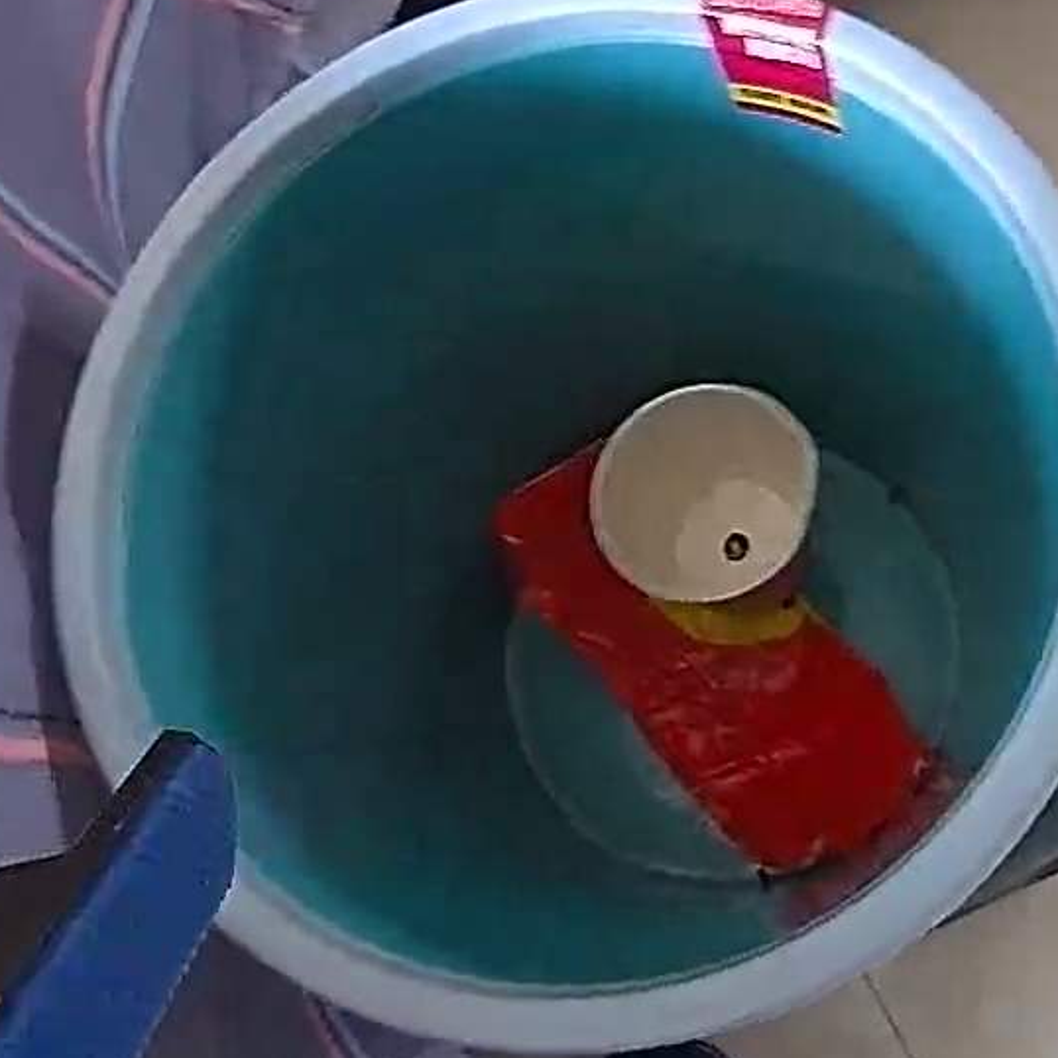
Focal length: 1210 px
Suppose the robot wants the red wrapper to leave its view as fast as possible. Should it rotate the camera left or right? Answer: left
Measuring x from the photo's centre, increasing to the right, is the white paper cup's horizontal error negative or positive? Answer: positive
